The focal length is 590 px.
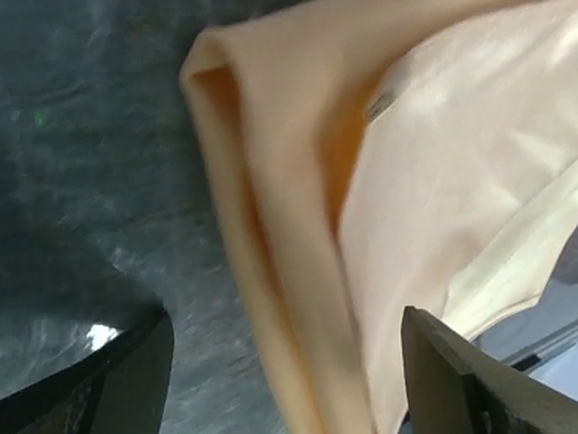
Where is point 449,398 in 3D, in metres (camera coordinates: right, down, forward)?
(0.028, 0.032, 0.102)

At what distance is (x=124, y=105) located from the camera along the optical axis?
100mm

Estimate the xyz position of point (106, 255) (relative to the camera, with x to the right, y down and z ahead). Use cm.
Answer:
(-3.8, 0.8, 12.1)

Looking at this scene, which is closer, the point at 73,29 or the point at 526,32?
the point at 73,29

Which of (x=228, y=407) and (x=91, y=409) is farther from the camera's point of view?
(x=228, y=407)

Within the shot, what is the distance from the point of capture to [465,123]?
157 mm

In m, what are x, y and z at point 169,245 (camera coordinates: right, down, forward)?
(-0.027, 0.006, 0.132)

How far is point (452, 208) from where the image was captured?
19.2cm

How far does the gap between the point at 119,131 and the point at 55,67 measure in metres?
0.017

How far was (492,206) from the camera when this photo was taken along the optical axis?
0.212 meters

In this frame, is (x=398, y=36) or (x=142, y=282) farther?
(x=142, y=282)

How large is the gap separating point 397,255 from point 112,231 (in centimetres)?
10.0

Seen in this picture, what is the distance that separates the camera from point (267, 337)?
144 mm

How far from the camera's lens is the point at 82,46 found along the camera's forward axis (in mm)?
89

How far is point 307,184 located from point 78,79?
4.6 cm

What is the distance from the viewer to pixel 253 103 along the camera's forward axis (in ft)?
0.334

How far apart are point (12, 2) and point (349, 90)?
0.059 metres

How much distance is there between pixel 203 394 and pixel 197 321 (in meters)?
0.045

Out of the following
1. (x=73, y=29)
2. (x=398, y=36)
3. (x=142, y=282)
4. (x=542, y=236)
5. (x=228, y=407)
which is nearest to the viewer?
(x=73, y=29)

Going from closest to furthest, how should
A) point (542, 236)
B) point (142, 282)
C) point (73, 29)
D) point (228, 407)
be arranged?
point (73, 29) → point (142, 282) → point (228, 407) → point (542, 236)

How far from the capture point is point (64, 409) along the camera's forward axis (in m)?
0.083

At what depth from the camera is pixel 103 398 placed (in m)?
0.093

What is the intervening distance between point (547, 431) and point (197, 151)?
0.260 ft
